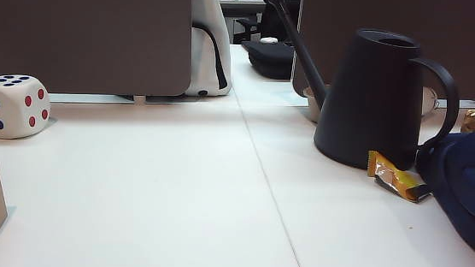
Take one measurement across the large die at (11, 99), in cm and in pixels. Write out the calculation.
Physical size ≈ 10.3 cm
Edge pixels: (11, 74), (11, 139)
Size in pixels = 139 - 74 = 65 px
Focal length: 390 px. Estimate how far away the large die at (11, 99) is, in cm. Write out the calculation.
Distance = focal length · physical size / size in pixels = 390 · 10.3 / 65 = 61.8 cm
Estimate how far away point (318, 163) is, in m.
0.553
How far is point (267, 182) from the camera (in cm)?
49.9
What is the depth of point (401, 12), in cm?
67.6
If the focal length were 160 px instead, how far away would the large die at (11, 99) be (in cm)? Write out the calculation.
Distance = focal length · physical size / size in pixels = 160 · 10.3 / 65 = 25.4 cm
